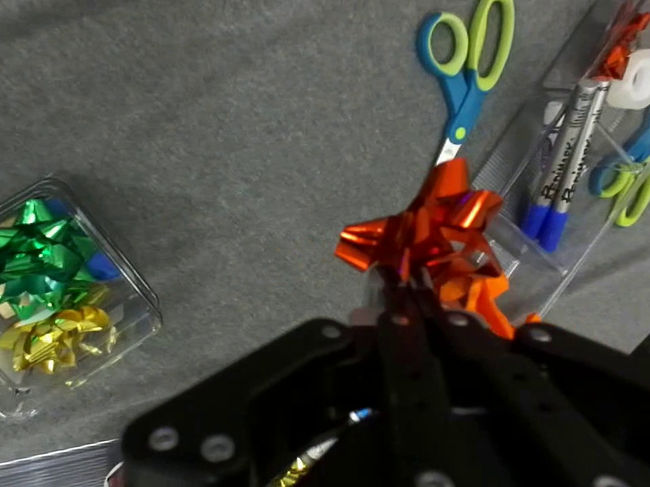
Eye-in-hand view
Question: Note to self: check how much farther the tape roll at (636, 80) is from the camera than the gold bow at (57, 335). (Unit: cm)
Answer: 19.0

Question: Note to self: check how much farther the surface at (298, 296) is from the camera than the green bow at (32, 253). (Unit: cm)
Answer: 16.5

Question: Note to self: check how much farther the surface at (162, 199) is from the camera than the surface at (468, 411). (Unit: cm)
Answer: 26.1

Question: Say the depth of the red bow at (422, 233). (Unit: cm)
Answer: 15.9

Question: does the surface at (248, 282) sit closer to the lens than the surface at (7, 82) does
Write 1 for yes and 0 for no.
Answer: 0

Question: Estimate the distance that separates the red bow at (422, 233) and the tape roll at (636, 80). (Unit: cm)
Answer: 42.7

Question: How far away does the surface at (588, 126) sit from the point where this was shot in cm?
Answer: 42.9

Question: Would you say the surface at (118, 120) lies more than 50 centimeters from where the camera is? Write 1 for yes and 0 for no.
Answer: 0

